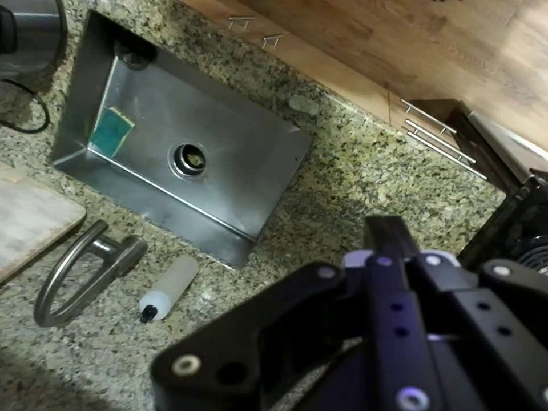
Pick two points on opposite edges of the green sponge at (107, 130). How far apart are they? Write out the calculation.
Actual size ≈ 7.5 cm
Edge pixels: (98, 124), (123, 141)
Size in the image = sqrt((123 - 98)^2 + (141 - 124)^2) = 30 px
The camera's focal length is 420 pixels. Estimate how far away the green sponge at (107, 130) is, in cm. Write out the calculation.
Distance = focal length * actual size / size in the image = 420 * 7.5 / 30 = 105.0 cm
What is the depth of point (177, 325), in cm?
95.9
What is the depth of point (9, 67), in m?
0.731
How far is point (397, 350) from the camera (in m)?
0.082
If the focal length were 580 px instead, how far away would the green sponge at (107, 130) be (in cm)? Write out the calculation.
Distance = focal length * actual size / size in the image = 580 * 7.5 / 30 = 145.0 cm
